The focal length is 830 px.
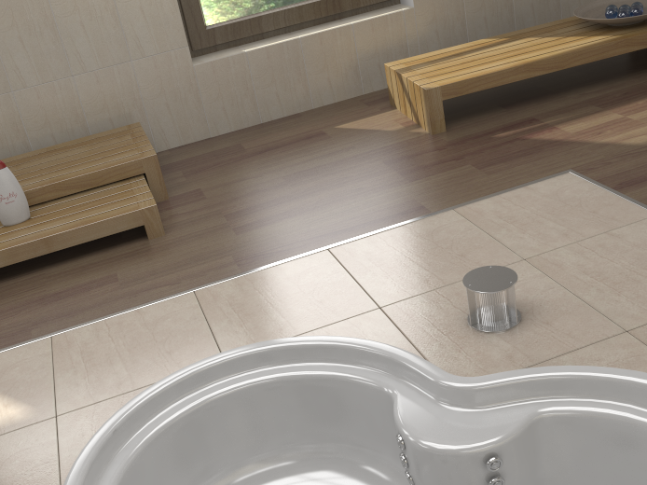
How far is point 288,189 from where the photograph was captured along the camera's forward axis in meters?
3.56

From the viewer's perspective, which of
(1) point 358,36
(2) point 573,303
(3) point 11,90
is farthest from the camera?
(1) point 358,36

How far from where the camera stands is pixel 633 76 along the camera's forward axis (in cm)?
407

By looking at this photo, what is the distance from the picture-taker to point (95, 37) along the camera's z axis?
13.3ft

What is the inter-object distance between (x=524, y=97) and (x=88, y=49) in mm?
2173

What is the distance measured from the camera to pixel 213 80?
4340mm

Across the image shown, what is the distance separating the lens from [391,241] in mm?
2935

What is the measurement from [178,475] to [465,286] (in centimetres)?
97

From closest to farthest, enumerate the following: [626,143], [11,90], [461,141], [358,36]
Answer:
[626,143]
[461,141]
[11,90]
[358,36]

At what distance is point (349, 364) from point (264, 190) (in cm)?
139

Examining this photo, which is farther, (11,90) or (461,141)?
(11,90)

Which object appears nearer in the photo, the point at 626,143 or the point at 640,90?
the point at 626,143

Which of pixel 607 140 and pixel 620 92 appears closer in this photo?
pixel 607 140

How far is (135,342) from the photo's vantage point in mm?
2613

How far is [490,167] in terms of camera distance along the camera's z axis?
3.37 m

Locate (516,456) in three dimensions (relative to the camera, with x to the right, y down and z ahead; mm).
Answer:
(469, 519, 2033)

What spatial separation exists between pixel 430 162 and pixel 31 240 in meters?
1.67

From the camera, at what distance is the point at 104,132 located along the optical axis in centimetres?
410

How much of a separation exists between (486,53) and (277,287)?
1968 mm

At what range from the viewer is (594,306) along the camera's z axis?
92.3 inches

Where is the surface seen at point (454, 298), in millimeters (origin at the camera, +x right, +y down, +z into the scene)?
(394, 170, 2511)

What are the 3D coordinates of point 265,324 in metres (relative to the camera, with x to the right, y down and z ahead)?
(-0.18, 0.25, 2.57)

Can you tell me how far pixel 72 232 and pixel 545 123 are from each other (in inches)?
82.4
